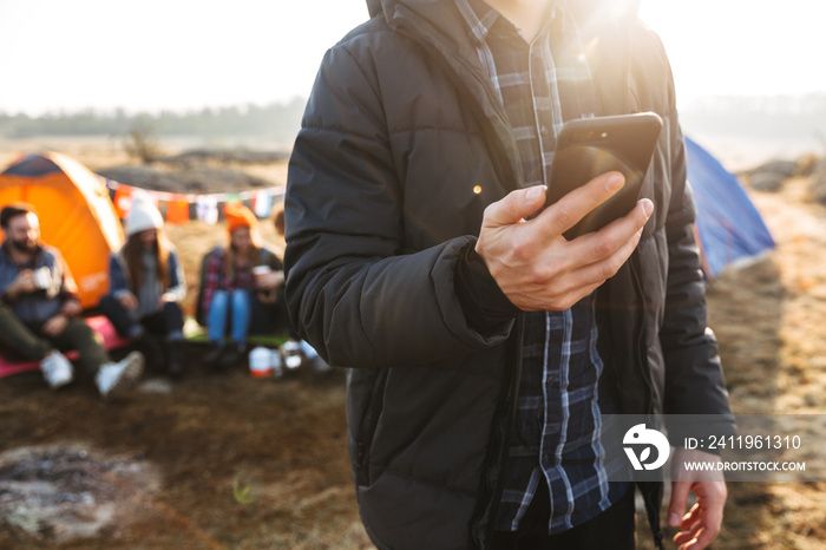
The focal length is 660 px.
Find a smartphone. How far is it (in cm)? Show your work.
Position in the image: (601, 158)
Endpoints: (564, 235), (642, 112)
Size in pixels = √((642 - 564)² + (235 - 112)²) = 146 px
Real size ≈ 13.8 cm
Distance from the camera = focal length · real size / size in pixels = 660 · 13.8 / 146 = 62.4 cm
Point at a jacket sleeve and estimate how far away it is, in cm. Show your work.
Position in the image: (688, 308)
Endpoints: (663, 53), (695, 411)
Size in pixels = √((695 - 663)² + (411 - 53)²) = 359 px
Real size ≈ 49.1 cm
Distance from the camera = focal length · real size / size in pixels = 660 · 49.1 / 359 = 90.3 cm
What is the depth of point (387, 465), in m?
0.804
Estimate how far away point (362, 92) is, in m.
0.744
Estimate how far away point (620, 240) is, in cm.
62.8
